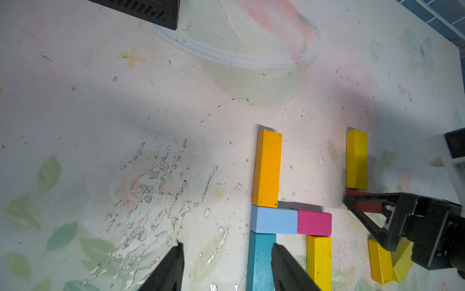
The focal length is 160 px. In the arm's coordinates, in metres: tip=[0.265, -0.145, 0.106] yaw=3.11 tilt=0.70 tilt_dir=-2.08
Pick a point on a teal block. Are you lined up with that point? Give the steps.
Teal block: at (261, 262)
Going straight down, the gripper lands at: (198, 211)
Gap right in the picture ≈ 0.072 m
Gap up in the picture ≈ -0.056 m
Picture right, in the arm's axes = (cos(yaw), sin(yaw)) = (cos(3.11), sin(3.11)) = (-1.000, 0.032)
Picture up, in the arm's axes = (-sin(yaw), cos(yaw)) = (-0.032, -1.000)
Move = gap right × picture right + gap up × picture up = 0.072 × (-1.000, 0.032) + (-0.056) × (-0.032, -1.000) = (-0.070, 0.058) m
Target = tip + move = (0.265, -0.145) + (-0.070, 0.058) = (0.195, -0.087) m
Distance to move = √((-0.070)² + 0.058²) = 0.091 m
Lined up (within 0.02 m)? 0.091 ≥ 0.02, so no
